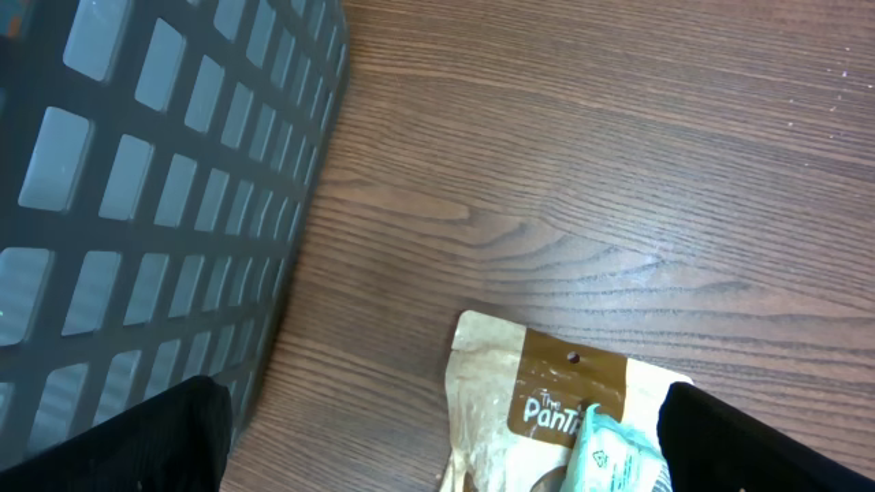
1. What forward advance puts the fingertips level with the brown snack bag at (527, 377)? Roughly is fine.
5 in
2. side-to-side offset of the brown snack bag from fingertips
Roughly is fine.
2 in right
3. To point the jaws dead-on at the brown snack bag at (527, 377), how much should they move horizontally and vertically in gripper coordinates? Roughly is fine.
2 in right / 5 in down
